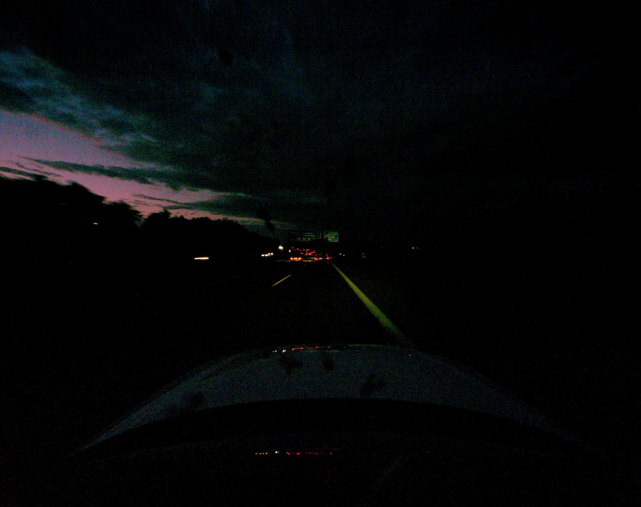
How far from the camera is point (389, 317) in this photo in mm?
5697

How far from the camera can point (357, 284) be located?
11.8 metres

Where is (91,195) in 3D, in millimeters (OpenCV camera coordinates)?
(-35136, -8361, 36089)

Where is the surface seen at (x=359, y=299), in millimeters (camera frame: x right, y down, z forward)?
(1146, 1533, 7943)

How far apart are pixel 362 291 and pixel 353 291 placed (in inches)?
14.7

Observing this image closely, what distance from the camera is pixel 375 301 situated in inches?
298

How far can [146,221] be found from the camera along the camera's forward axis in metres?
56.5

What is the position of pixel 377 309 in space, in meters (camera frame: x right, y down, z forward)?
(1.42, 1.53, 6.48)

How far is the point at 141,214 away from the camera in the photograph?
44352mm

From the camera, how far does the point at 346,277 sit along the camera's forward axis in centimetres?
1518

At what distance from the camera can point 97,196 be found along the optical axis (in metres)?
36.7

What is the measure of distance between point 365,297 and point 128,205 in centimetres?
5162

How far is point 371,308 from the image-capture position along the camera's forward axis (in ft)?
21.7

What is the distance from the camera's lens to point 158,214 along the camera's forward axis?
57.8 m
